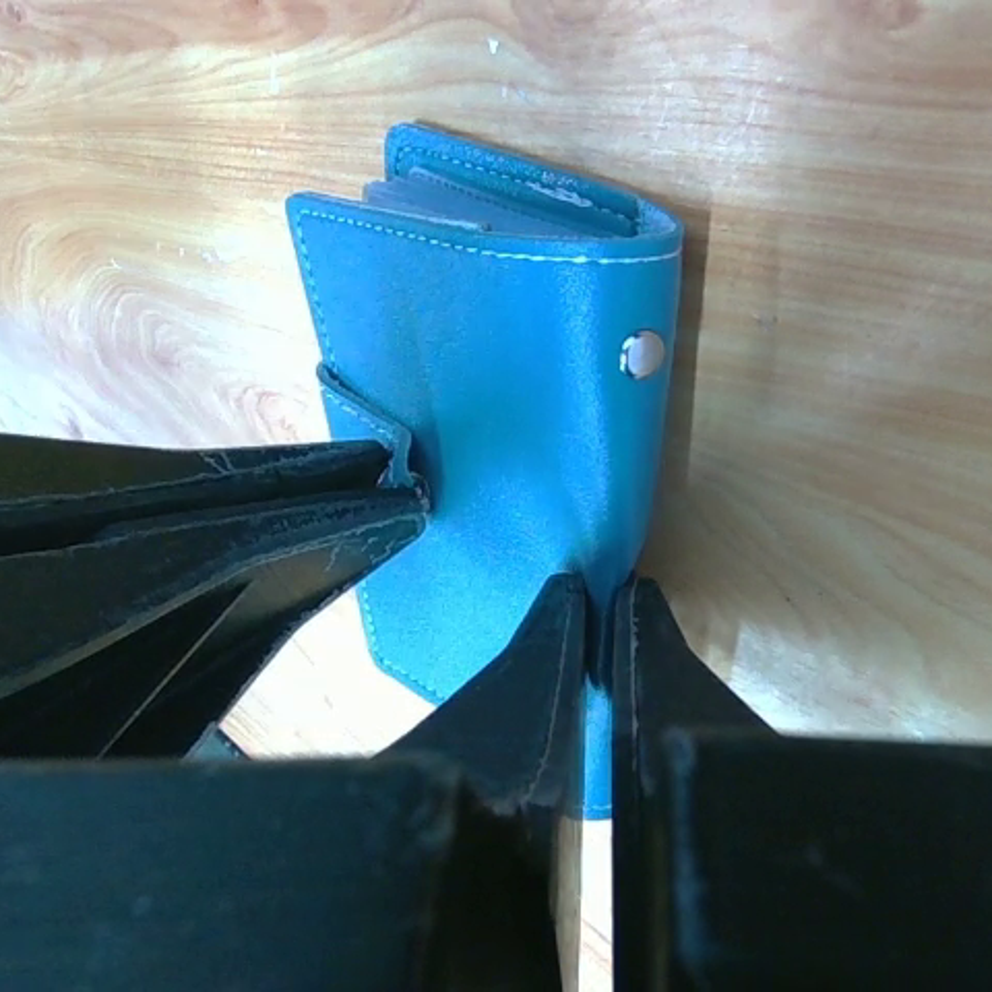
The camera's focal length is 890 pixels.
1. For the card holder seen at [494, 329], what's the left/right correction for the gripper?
0.009 m to the left
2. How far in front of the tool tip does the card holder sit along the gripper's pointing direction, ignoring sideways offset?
0.019 m
